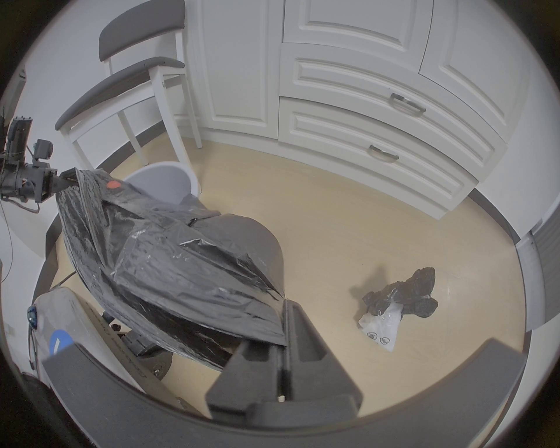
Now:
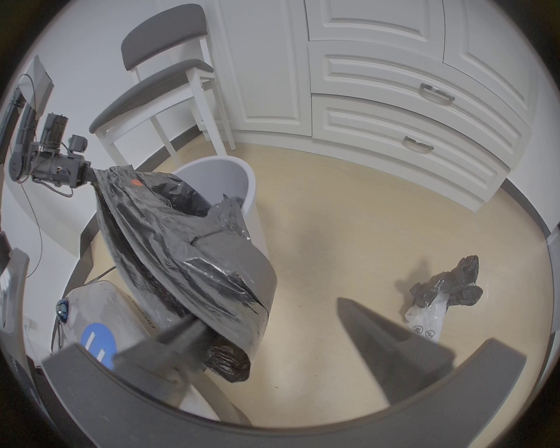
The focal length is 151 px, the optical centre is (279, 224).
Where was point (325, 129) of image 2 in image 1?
[291, 133]
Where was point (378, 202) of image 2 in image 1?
[338, 208]
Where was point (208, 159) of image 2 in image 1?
[159, 165]
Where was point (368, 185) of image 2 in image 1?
[330, 191]
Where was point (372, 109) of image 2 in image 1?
[338, 116]
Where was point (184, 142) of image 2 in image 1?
[150, 137]
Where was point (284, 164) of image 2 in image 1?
[248, 166]
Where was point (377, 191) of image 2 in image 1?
[338, 197]
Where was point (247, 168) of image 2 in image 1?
[192, 176]
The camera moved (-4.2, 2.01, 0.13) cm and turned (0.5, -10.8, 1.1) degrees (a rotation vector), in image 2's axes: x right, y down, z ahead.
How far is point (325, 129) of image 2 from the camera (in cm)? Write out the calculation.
Same point in image 1: (291, 133)
Lens distortion: too large to triangulate
Depth by eye ≈ 51.9 cm
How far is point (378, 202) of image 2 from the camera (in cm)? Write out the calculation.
Same point in image 1: (338, 208)
Lens distortion: too large to triangulate
Depth by eye ≈ 44.6 cm
